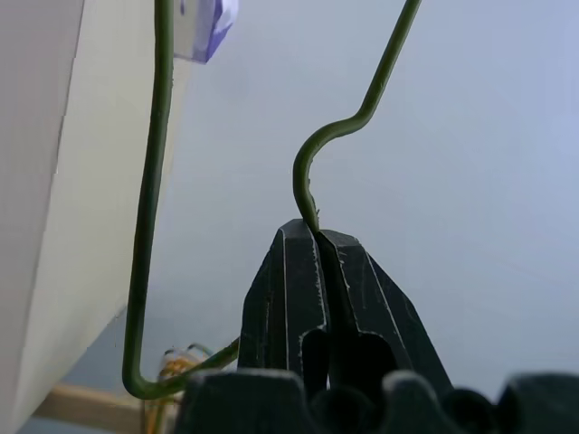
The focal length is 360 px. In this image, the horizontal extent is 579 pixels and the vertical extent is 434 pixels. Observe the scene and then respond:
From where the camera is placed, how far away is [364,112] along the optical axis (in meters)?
0.097

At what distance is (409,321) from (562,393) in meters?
0.022

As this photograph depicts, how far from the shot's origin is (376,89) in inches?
3.93

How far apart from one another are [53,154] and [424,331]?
338mm

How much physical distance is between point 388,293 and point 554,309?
0.920m

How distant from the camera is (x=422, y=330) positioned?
0.204 ft

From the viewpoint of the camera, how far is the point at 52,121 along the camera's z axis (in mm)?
292

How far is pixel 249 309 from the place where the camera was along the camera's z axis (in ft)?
0.220

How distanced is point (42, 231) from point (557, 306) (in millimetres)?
942

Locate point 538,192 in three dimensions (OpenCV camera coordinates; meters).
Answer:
(0.518, -0.047, 0.726)

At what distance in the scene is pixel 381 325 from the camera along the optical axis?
2.40 inches

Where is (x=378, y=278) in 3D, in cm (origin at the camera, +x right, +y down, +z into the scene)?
(1.8, 1.2, 7.0)

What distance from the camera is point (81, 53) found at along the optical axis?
0.304 metres

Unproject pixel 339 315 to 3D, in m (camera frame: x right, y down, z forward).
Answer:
(0.010, 0.018, 0.065)

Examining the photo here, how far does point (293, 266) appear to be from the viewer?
71 mm

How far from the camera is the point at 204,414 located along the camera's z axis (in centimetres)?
4.5
